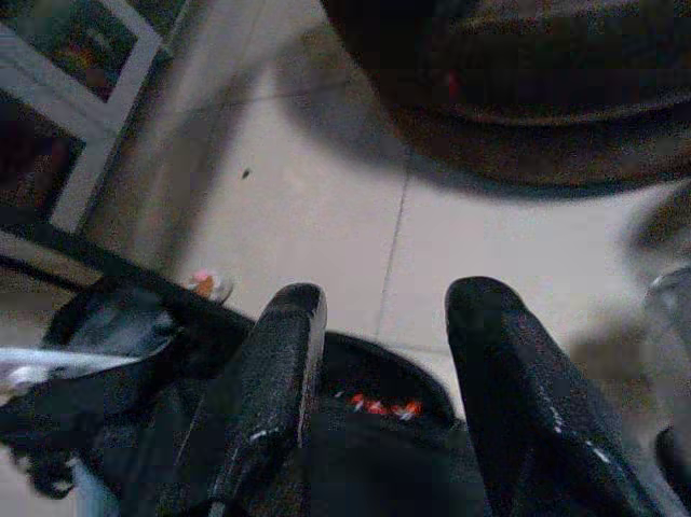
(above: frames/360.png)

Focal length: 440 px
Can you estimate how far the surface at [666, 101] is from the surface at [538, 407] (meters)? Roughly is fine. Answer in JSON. {"result_m": 0.54}
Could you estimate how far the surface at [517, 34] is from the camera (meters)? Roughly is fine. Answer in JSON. {"result_m": 0.45}
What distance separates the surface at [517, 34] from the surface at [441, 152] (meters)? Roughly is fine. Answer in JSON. {"result_m": 0.35}
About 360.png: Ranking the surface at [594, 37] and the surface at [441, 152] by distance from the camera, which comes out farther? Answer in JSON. {"result": "surface at [441, 152]"}
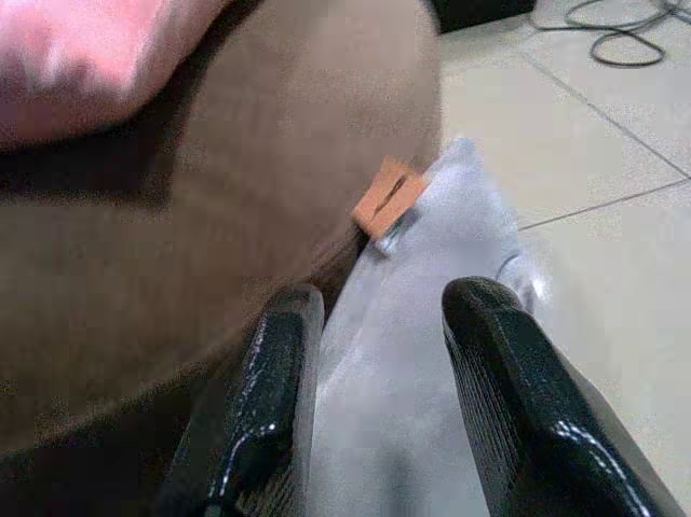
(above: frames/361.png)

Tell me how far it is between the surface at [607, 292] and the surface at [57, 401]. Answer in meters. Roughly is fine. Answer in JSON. {"result_m": 0.66}
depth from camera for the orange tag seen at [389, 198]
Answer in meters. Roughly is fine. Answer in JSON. {"result_m": 0.27}
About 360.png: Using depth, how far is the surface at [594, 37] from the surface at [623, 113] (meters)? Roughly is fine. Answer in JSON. {"result_m": 0.12}
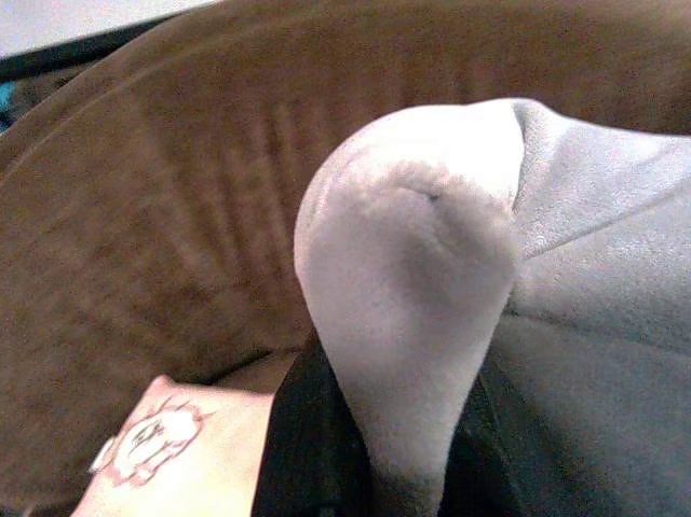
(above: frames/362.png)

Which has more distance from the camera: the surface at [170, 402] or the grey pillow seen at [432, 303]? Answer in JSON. {"result": "surface at [170, 402]"}
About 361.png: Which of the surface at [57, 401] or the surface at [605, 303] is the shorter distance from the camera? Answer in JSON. {"result": "surface at [57, 401]"}
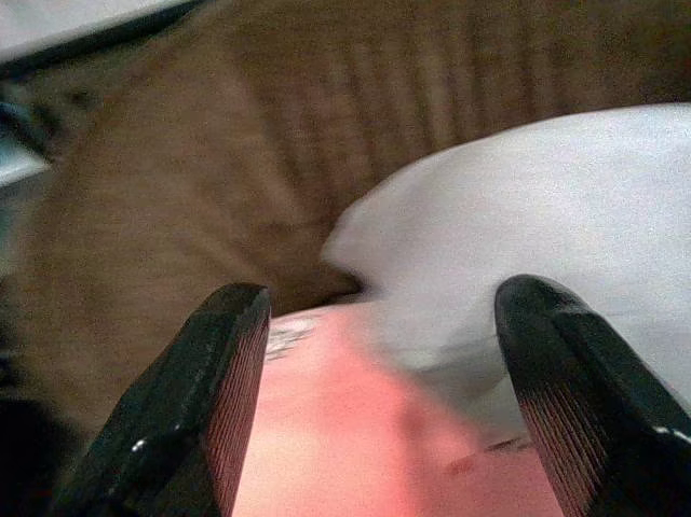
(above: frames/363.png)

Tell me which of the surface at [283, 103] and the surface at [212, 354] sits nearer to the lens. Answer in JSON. {"result": "surface at [212, 354]"}
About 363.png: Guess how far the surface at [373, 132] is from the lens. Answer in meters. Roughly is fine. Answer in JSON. {"result_m": 0.48}
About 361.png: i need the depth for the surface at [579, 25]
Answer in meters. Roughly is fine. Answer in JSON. {"result_m": 1.15}
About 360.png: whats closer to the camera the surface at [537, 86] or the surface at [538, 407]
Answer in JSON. {"result": "surface at [538, 407]"}
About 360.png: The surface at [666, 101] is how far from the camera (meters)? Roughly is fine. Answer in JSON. {"result_m": 0.46}
